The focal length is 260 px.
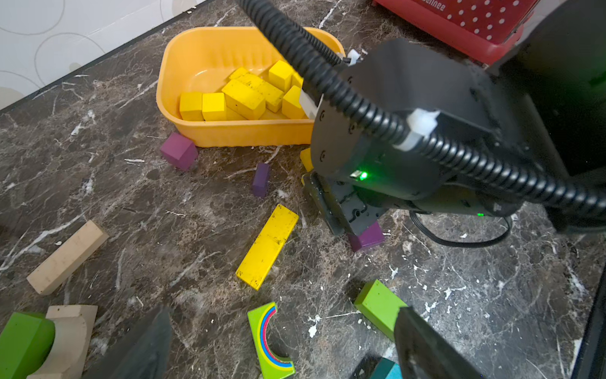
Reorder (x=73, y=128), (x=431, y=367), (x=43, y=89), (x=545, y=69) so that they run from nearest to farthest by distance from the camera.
(x=431, y=367)
(x=545, y=69)
(x=73, y=128)
(x=43, y=89)

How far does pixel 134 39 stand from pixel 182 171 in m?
0.29

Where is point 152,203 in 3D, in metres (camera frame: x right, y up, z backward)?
(-0.187, -0.016, -0.306)

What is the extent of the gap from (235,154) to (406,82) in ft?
0.92

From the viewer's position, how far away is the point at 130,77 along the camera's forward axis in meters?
0.38

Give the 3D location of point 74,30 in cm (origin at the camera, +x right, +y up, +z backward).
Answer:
(-36.4, 23.6, -36.7)

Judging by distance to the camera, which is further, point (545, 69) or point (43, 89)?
point (43, 89)

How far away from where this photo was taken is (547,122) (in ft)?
0.40

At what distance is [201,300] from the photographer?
274 mm

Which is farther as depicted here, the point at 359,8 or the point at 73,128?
the point at 359,8

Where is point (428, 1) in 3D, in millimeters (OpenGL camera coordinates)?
(212, 302, -440)

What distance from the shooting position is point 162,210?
0.30 m

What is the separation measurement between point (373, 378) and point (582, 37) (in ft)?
0.91

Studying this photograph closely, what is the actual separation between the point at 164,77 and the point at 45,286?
9.78 inches

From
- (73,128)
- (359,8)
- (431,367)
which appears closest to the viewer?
(431,367)

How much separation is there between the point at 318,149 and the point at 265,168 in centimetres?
16.6

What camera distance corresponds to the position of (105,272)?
0.888ft

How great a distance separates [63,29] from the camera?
35.5 centimetres

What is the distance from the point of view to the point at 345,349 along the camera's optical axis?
276mm

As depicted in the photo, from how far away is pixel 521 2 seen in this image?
15.01 inches

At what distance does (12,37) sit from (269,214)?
430 millimetres

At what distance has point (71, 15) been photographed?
0.35m

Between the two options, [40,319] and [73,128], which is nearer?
[40,319]
